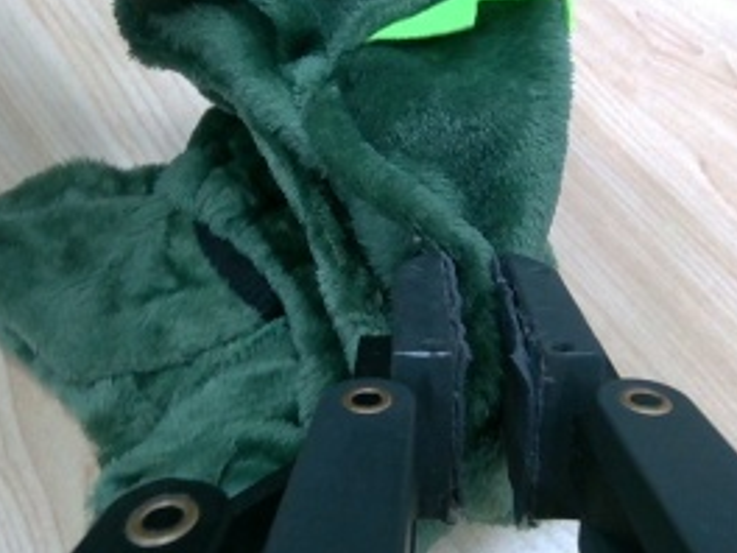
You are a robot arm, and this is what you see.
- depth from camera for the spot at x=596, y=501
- Roughly 6.7 cm.
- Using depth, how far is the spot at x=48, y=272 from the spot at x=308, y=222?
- About 8.7 cm.
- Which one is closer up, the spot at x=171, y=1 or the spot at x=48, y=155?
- The spot at x=171, y=1, I think.
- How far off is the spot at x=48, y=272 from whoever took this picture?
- It's 17.0 cm away.
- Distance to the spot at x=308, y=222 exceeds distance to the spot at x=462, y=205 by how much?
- 2.7 cm farther.
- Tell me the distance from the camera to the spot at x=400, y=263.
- Roughly 10.5 cm from the viewpoint.
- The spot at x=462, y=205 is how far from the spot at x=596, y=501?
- Just about 4.9 cm.
